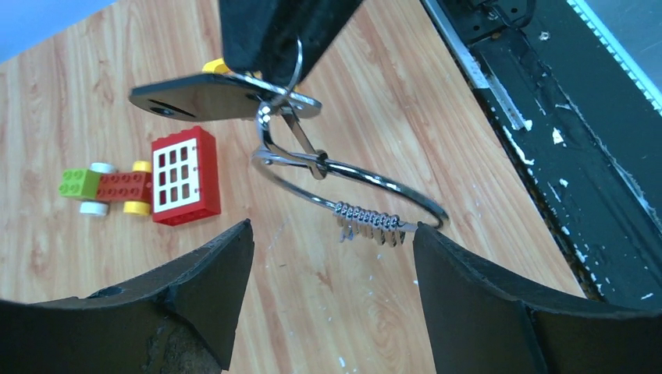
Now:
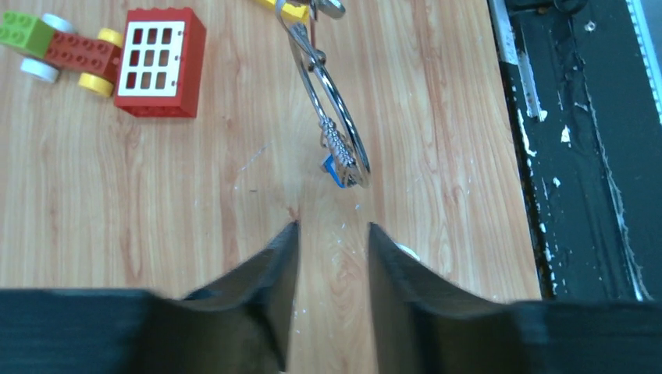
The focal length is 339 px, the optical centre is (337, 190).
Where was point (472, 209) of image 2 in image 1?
[489, 231]
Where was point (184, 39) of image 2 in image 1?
[198, 152]
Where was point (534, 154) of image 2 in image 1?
[532, 162]
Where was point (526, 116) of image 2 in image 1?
[513, 130]
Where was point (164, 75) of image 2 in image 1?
[187, 185]
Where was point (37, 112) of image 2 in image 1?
[96, 243]
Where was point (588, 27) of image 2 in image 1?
[542, 37]
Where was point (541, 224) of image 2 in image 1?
[563, 227]
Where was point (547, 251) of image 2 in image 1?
[578, 252]
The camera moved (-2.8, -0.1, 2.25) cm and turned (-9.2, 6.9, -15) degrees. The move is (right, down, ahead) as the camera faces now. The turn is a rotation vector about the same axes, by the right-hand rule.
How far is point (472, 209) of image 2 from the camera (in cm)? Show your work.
Same point in image 1: (489, 231)
Lens distortion: small
With the camera's turn undone = (489, 231) rotated by (9.2, -6.9, 15) degrees = (433, 207)
Disparity in x = 433 - 472 = -39 px
Pixels from centre = 433 - 337 = 96 px
Depth = (focal length · move right - pixels from centre · move ahead) / disparity = (339 · (-2.8) - 96 · 2.25) / (-39) = (-949.2 - 216) / (-39) = -1165.2 / (-39) = 29.9 cm
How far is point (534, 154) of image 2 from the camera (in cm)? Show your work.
Same point in image 1: (532, 162)
Lens distortion: small
With the camera's turn undone = (532, 162) rotated by (9.2, -6.9, 15) degrees = (491, 155)
Disparity in x = 491 - 534 = -43 px
Pixels from centre = 491 - 337 = 154 px
Depth = (focal length · move right - pixels from centre · move ahead) / disparity = (339 · (-2.8) - 154 · 2.25) / (-43) = (-949.2 - 346.5) / (-43) = -1295.7 / (-43) = 30.1 cm
